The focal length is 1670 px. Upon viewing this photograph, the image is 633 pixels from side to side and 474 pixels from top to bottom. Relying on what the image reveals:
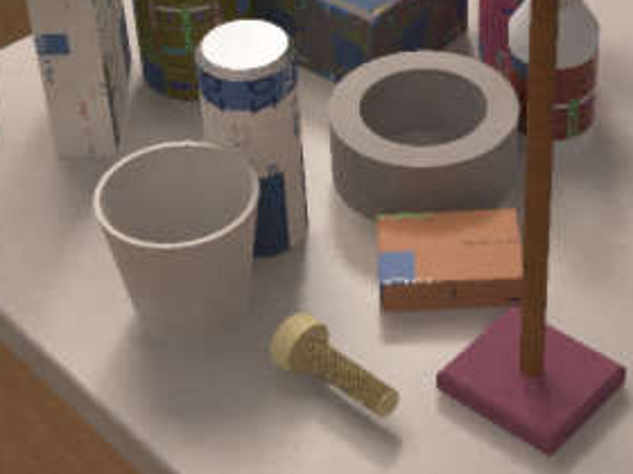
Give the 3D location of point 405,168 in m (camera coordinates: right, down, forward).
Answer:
(0.050, -0.039, 0.939)

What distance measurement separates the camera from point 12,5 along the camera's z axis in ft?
7.799

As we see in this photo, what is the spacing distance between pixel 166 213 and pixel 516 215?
19.6cm

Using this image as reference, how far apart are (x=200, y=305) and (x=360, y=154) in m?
0.136

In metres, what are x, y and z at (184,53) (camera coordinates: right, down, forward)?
(-0.082, -0.115, 1.043)

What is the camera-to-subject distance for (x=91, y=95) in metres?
1.006

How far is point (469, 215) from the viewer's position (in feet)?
3.094

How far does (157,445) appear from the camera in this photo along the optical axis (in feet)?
2.818

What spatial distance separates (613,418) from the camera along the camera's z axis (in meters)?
0.853

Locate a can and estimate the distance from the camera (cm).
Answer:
[258,123], 88.9 cm

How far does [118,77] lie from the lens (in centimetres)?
104.9

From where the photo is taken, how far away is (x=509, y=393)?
0.850 metres

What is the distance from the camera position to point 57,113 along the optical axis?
1015 mm
